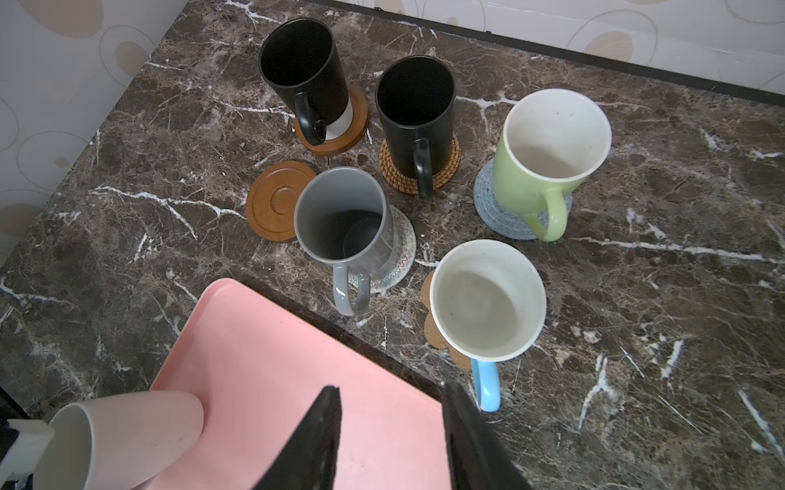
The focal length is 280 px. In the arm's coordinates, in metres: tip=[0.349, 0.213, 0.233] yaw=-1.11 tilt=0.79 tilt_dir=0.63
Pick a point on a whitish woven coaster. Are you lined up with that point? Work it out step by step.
Whitish woven coaster: pixel (401, 250)
Going straight down, the gripper lands at: (424, 355)
Offset right in the picture ≈ -0.023 m
Offset up in the picture ≈ 0.112 m
Picture right, in the arm's axes = (cos(yaw), sin(yaw)) = (cos(-1.11), sin(-1.11)) = (0.445, -0.896)
Picture up, in the arm's axes = (-sin(yaw), cos(yaw)) = (0.896, 0.445)
Move = offset right × picture right + offset up × picture up = -0.023 × (0.445, -0.896) + 0.112 × (0.896, 0.445) = (0.090, 0.070) m
Target = tip + move = (0.349, 0.213) + (0.090, 0.070) = (0.439, 0.283) m
Distance to move = √(0.090² + 0.070²) = 0.114 m
Lined up (within 0.02 m)? 0.114 ≥ 0.02, so no
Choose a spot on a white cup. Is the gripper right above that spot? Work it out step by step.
White cup: pixel (127, 437)
Going straight down, the gripper lands at: (424, 355)
Offset right in the picture ≈ -0.256 m
Offset up in the picture ≈ -0.057 m
Picture right, in the arm's axes = (cos(yaw), sin(yaw)) = (cos(-1.11), sin(-1.11)) = (0.445, -0.896)
Picture up, in the arm's axes = (-sin(yaw), cos(yaw)) = (0.896, 0.445)
Move = offset right × picture right + offset up × picture up = -0.256 × (0.445, -0.896) + (-0.057) × (0.896, 0.445) = (-0.165, 0.204) m
Target = tip + move = (0.349, 0.213) + (-0.165, 0.204) = (0.184, 0.417) m
Distance to move = √((-0.165)² + 0.204²) = 0.262 m
Lined up (within 0.02 m)? 0.262 ≥ 0.02, so no
